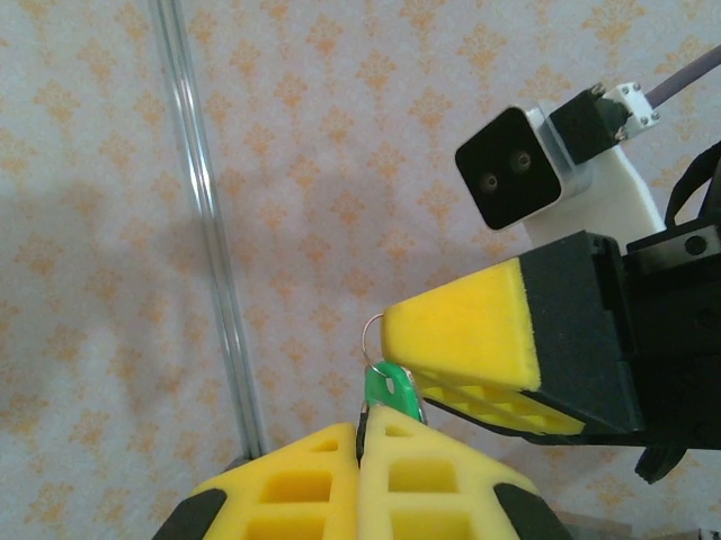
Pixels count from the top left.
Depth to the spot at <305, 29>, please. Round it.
roughly 64 centimetres
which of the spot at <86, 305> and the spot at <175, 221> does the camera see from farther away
the spot at <175, 221>
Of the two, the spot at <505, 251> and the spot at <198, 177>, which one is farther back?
the spot at <198, 177>
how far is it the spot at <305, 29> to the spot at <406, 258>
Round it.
roughly 36 centimetres
